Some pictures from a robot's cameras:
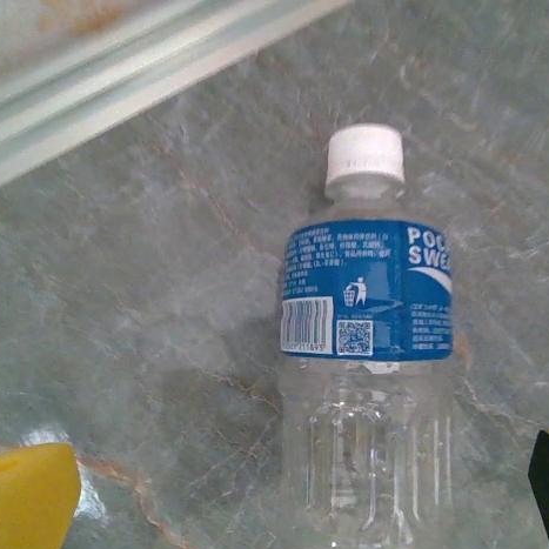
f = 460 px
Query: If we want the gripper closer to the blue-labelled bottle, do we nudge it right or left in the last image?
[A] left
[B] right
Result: [B] right
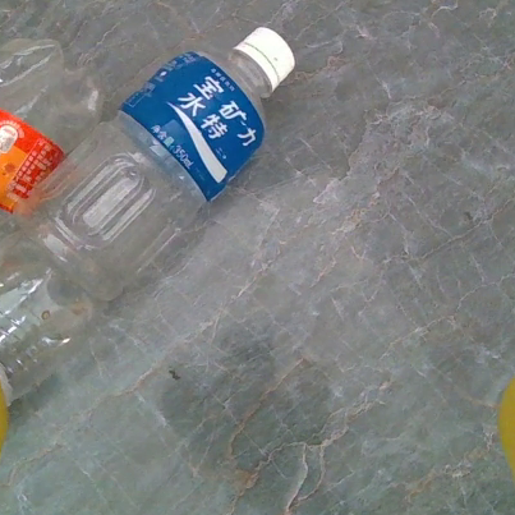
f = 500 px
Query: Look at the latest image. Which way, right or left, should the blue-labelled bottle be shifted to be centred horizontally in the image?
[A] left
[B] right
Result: [B] right
